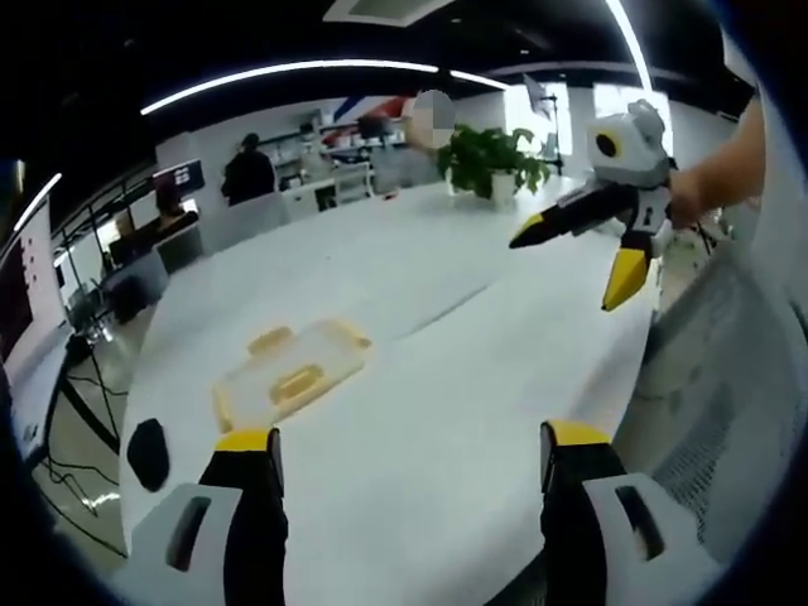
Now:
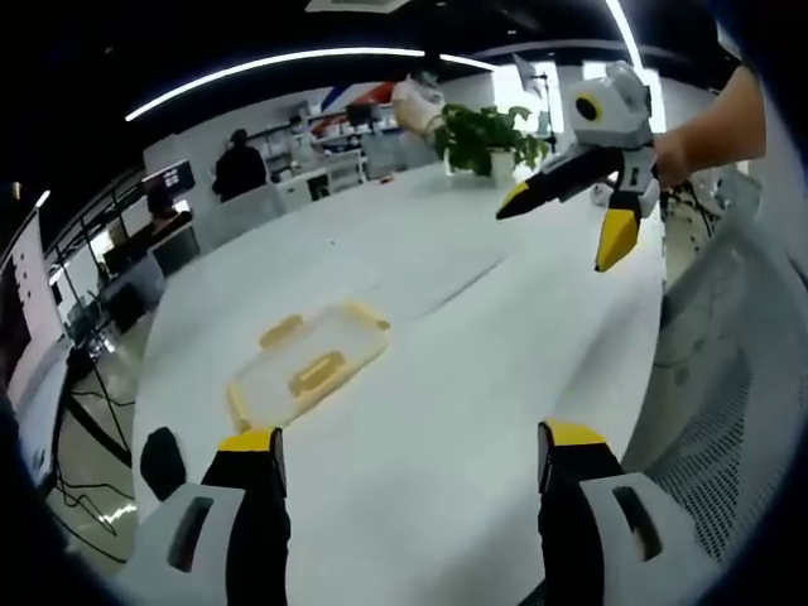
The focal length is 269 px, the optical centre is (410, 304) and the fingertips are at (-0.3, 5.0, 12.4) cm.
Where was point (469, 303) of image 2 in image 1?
[453, 326]
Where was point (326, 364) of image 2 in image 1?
[305, 375]
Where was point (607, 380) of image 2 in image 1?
[588, 409]
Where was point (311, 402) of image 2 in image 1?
[290, 409]
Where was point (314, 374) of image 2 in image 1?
[294, 384]
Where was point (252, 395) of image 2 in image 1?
[235, 398]
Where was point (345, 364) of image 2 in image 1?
[324, 376]
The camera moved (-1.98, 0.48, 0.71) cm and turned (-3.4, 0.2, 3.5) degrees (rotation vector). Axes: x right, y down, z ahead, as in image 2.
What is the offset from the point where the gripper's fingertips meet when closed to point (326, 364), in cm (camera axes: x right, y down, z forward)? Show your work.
Same point in image 1: (305, 375)
Lens distortion: too large to triangulate
Depth by eye ≈ 23.6 cm
Right of the camera ≈ -7.8 cm
Down from the camera ≈ 5.5 cm
From the fingertips = (right, down, depth) − fingertips = (-7.8, 5.5, 23.6) − (-0.3, 5.0, 12.4) = (-7.5, 0.5, 11.2) cm
Between the fingers? no
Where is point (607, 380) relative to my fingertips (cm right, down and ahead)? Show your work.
Same point in image 1: (588, 409)
Lens distortion: too large to triangulate
Depth by eye ≈ 19.3 cm
Right of the camera ≈ 18.4 cm
Down from the camera ≈ 7.1 cm
From the fingertips = (right, down, depth) − fingertips = (18.4, 7.1, 19.3) − (-0.3, 5.0, 12.4) = (18.7, 2.1, 6.9) cm
Between the fingers? no
